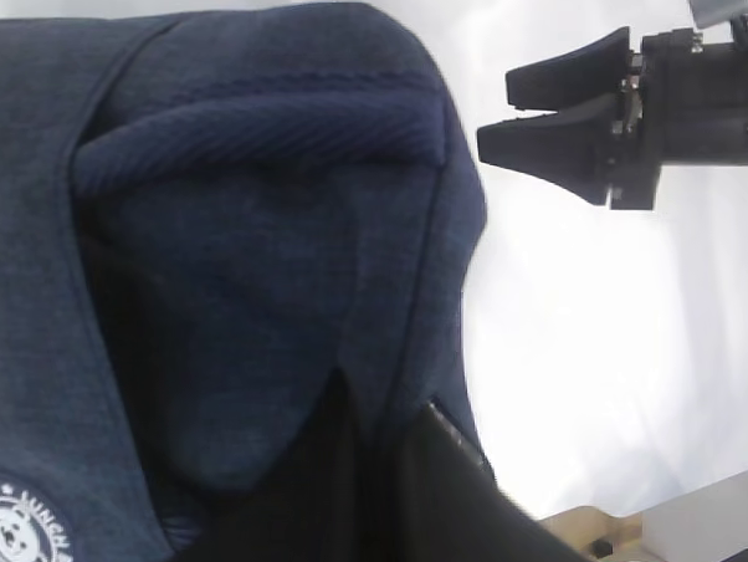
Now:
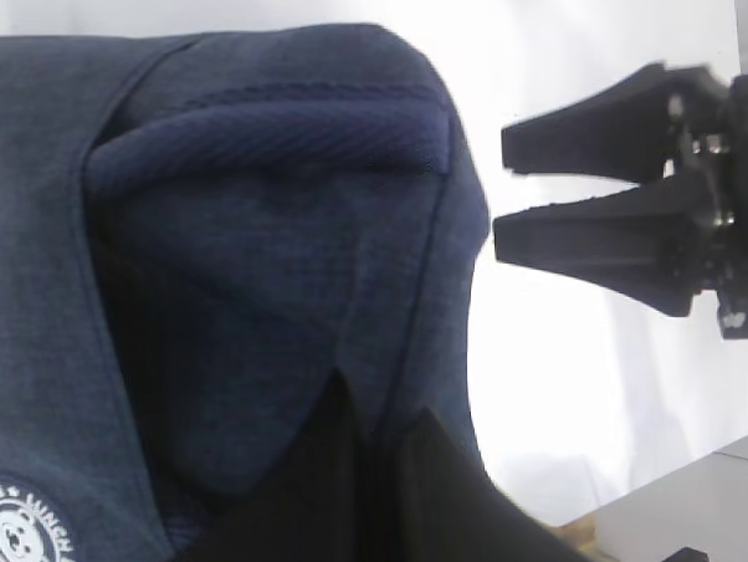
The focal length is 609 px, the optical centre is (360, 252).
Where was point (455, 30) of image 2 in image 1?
[539, 10]
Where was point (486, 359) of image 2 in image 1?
[555, 347]
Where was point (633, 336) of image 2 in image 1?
[707, 331]
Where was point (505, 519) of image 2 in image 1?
on the gripper
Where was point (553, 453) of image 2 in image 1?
[619, 445]
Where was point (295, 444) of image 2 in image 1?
on the gripper
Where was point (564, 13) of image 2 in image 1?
out of view
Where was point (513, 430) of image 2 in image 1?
[580, 420]
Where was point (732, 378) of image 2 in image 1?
out of view
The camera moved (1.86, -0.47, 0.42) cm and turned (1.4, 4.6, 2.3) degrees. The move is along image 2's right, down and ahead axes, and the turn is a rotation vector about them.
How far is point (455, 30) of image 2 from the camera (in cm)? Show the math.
Match in image 1: (539, 10)
Lens distortion: small
With the camera's turn undone = (539, 10) rotated by (-1.4, -4.6, -2.3) degrees = (476, 26)
Shift in x = 476 - 455 = 21 px
Pixels from centre = 476 - 360 = 116 px
Depth = (focal length * move right - pixels from centre * move ahead) / shift = (609 * 1.86 - 116 * 0.42) / 21 = (1132.74 - 48.72) / 21 = 1084.02 / 21 = 51.6 cm
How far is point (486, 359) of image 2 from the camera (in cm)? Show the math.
Match in image 1: (555, 347)
Lens distortion: small
With the camera's turn undone = (555, 347) rotated by (-1.4, -4.6, -2.3) degrees = (507, 353)
Shift in x = 507 - 486 = 21 px
Pixels from centre = 507 - 360 = 147 px
Depth = (focal length * move right - pixels from centre * move ahead) / shift = (609 * 1.86 - 147 * 0.42) / 21 = (1132.74 - 61.74) / 21 = 1071 / 21 = 51.0 cm
